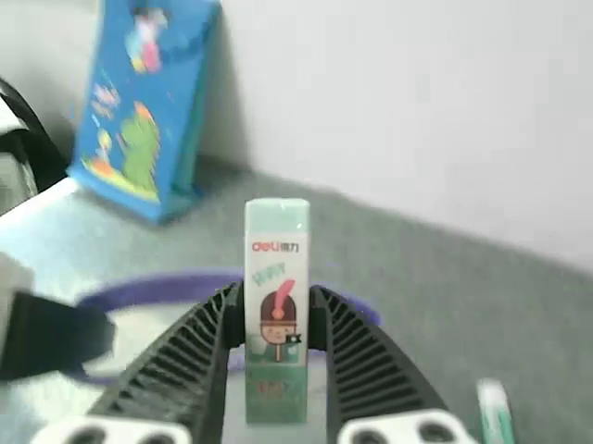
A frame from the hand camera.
Checking: how far is point (230, 130) from my camera right now?

roughly 58.4 cm

Along the camera's optical axis, how much farther is point (247, 199) than point (536, 144)?

roughly 16.8 cm

Estimate the extra distance from the camera to point (44, 125) compared with point (113, 359).

roughly 48.4 cm

Say the depth of point (123, 251).

roughly 49.5 cm

